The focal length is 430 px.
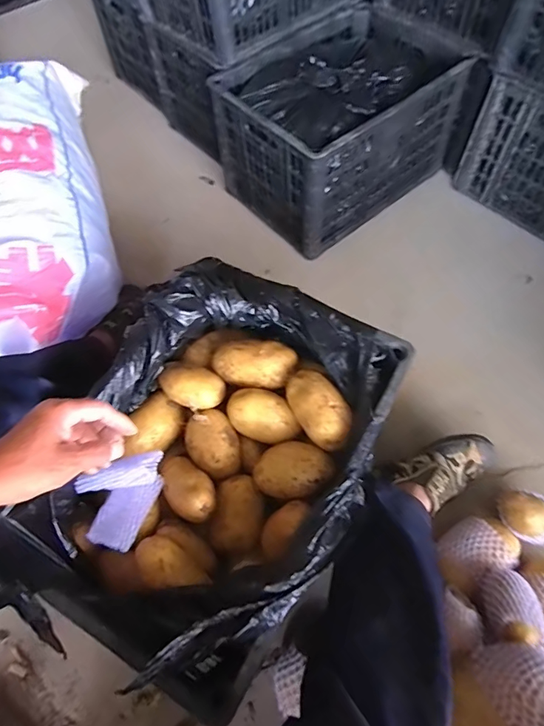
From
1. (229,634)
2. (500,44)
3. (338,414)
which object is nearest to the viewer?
(229,634)

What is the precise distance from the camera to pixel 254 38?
2.966 ft

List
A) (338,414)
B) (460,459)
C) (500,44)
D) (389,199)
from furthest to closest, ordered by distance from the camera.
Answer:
(389,199)
(500,44)
(460,459)
(338,414)

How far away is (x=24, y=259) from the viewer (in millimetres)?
731

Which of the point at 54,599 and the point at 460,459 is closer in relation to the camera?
the point at 54,599

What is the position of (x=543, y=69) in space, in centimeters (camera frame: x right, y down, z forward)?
(50.1, -53.9, 79.3)

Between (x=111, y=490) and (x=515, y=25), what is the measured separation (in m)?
1.03

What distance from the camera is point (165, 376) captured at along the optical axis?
62.5 cm

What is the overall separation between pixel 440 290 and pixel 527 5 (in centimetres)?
52.8

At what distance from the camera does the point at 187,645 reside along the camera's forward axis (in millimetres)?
420

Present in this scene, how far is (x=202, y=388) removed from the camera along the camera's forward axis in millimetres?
612

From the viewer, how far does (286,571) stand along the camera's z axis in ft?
1.48

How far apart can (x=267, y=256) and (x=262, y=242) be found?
40mm

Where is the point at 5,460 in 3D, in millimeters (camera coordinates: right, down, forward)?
(-220, 81, 356)

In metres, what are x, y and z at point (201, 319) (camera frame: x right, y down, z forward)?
(-0.100, -0.062, 0.610)

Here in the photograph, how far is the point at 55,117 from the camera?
0.96m

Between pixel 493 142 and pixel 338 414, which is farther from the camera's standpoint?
pixel 493 142

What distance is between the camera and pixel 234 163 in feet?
3.33

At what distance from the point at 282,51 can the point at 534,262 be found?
2.382 ft

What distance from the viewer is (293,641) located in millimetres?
646

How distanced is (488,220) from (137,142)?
0.93 m

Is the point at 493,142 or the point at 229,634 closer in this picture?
the point at 229,634

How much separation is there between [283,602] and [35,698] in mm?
484
